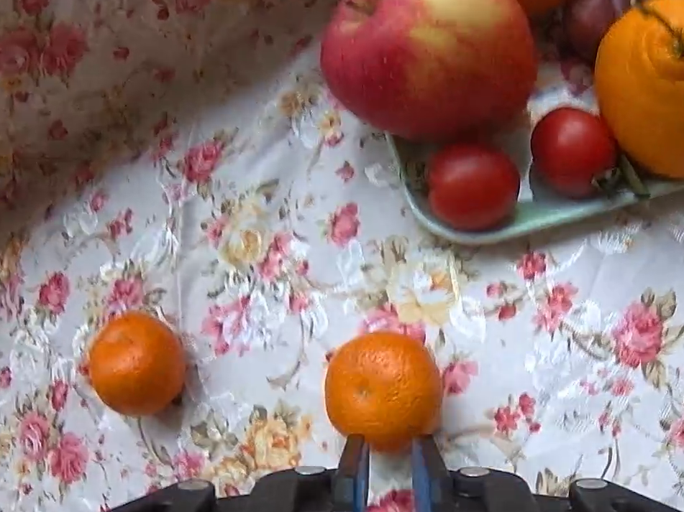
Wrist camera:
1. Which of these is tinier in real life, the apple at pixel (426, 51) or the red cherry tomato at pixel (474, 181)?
the red cherry tomato
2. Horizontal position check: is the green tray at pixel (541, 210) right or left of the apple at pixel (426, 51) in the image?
right
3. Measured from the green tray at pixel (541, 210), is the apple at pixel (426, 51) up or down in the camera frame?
up
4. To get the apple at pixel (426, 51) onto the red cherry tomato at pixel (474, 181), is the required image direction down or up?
down
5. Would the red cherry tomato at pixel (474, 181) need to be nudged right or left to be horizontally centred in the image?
left
